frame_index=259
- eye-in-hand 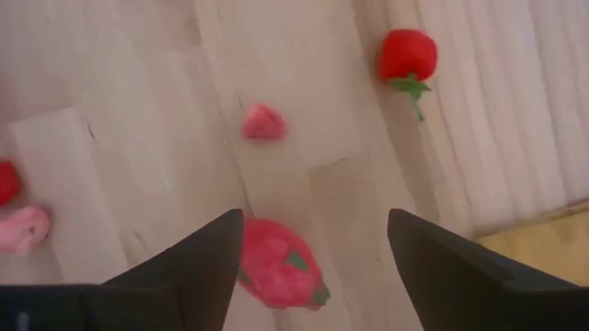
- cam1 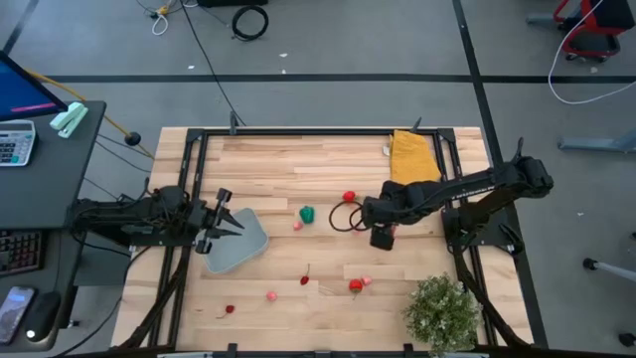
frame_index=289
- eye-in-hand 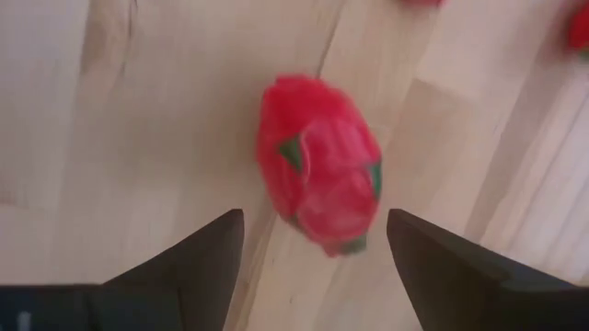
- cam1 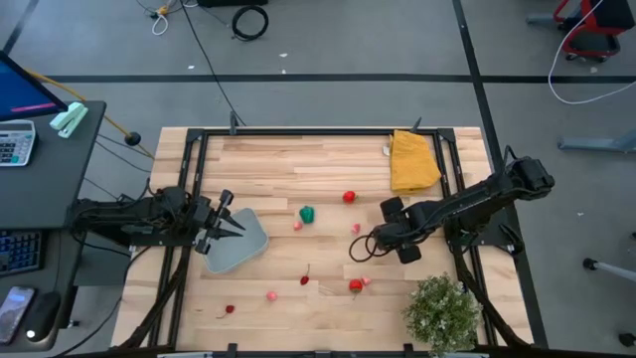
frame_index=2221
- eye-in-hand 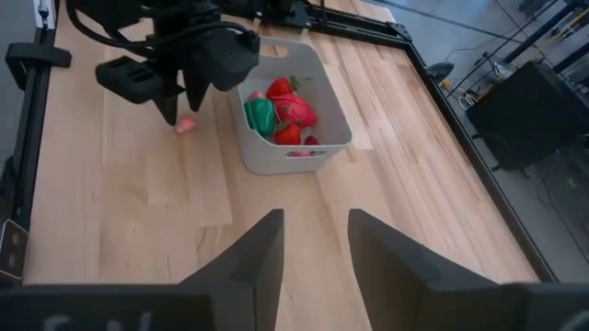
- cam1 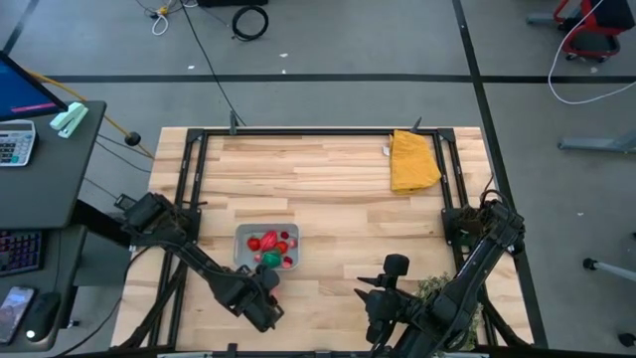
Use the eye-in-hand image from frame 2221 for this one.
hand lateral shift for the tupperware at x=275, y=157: left by 3.1 centimeters
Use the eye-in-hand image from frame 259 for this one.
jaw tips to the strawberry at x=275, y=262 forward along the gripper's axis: 4.8 centimeters
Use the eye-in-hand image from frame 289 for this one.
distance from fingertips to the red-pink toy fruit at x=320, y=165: 2.2 centimeters
